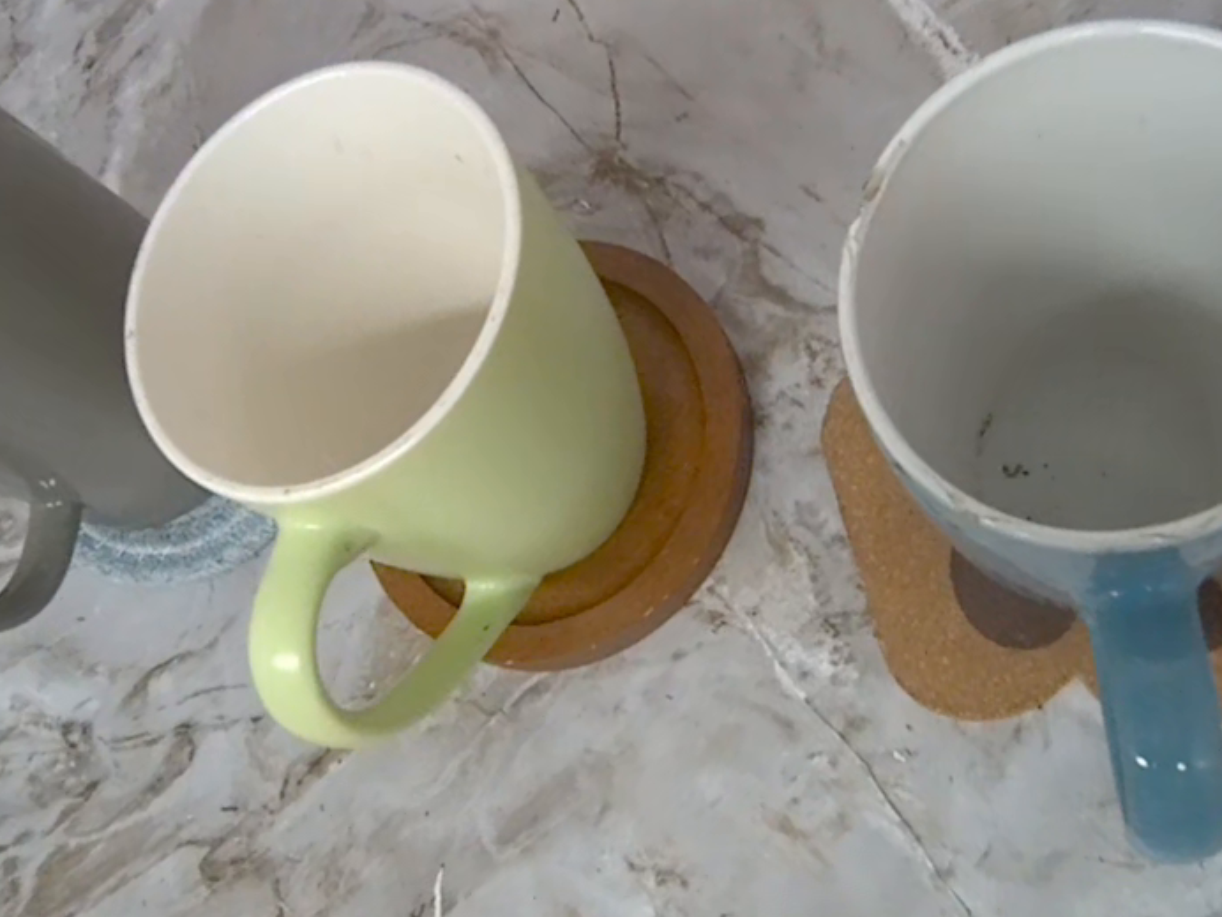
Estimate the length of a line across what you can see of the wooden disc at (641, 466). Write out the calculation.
Real size ≈ 9.3 cm
Opposite edges: (597, 659), (684, 284)
Apparent size = √((684 - 597)² + (659 - 284)²) = 385 px
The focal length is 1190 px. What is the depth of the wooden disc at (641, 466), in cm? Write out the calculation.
Depth = focal length × real size / apparent size = 1190 × 9.3 / 385 = 28.7 cm
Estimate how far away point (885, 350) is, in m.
0.200
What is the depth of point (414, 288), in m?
0.273
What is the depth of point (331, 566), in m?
0.216
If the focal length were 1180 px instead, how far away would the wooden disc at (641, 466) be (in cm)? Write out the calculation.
Depth = focal length × real size / apparent size = 1180 × 9.3 / 385 = 28.5 cm
